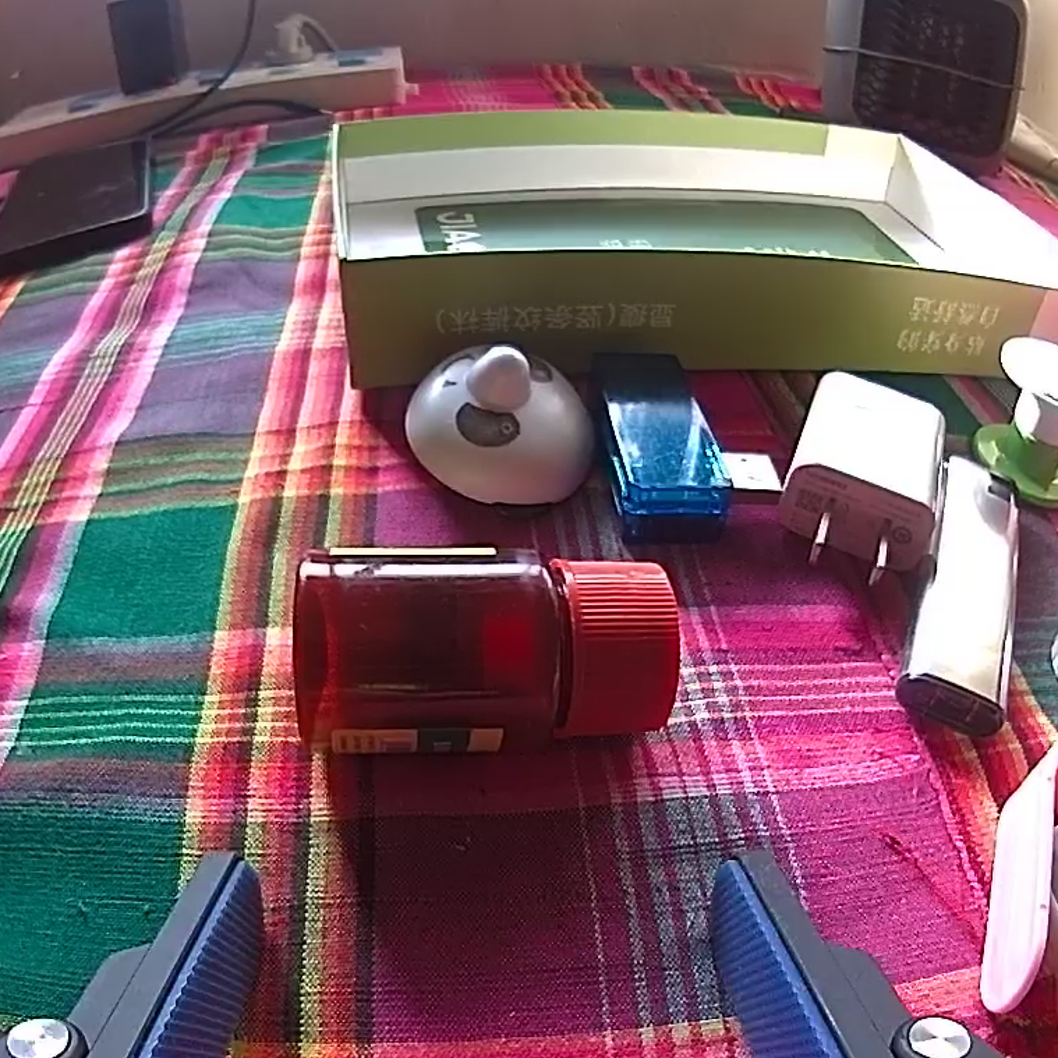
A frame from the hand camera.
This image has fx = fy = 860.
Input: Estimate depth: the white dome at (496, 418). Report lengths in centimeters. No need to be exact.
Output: 17cm.
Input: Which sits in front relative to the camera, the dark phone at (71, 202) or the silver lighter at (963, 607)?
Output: The silver lighter.
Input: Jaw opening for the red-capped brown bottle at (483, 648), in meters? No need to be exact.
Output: 0.03m.
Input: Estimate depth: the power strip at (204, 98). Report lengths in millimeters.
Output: 394mm.
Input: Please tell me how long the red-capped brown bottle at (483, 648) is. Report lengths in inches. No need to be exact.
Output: 2in.
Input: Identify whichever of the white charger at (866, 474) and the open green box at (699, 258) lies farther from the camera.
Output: The open green box.
